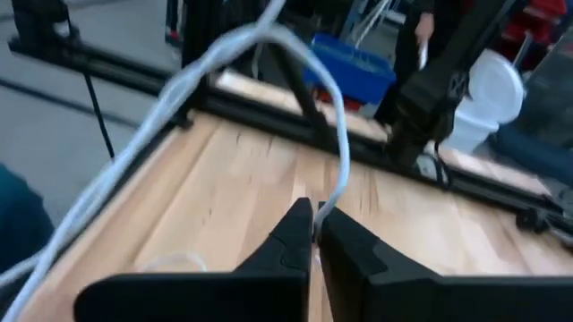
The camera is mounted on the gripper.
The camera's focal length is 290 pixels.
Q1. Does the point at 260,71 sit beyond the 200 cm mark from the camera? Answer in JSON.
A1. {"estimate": true}

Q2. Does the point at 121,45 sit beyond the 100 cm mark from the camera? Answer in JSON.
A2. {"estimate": true}

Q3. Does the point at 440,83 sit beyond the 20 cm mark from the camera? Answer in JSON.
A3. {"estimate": true}

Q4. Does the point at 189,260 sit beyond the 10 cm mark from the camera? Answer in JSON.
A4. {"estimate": true}

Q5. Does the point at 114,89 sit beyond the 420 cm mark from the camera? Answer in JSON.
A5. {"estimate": false}

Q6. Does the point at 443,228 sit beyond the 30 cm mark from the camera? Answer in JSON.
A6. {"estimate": true}

